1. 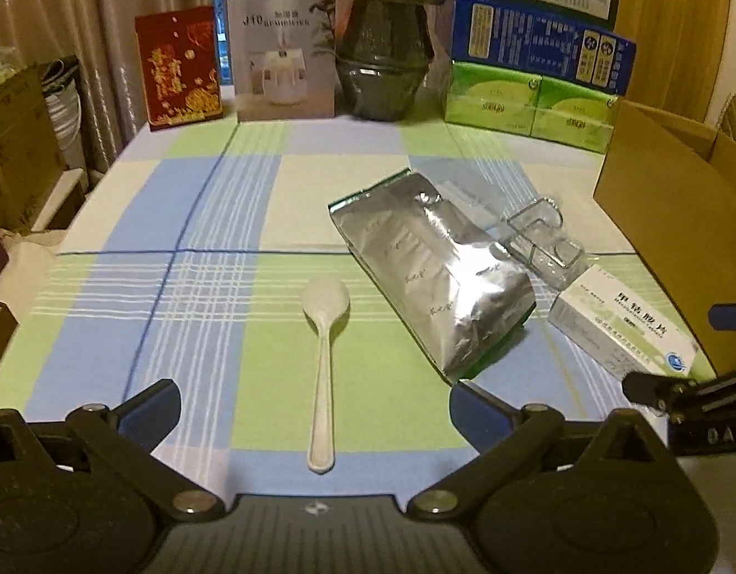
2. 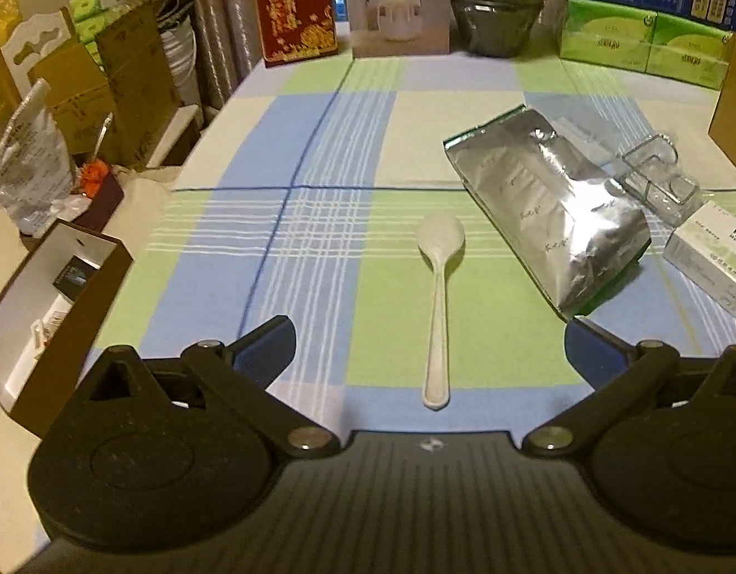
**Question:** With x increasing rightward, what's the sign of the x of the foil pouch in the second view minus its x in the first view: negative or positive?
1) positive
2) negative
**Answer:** 1

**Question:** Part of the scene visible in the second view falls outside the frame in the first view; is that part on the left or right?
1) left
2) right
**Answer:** 1

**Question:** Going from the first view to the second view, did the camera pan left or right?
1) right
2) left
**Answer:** 2

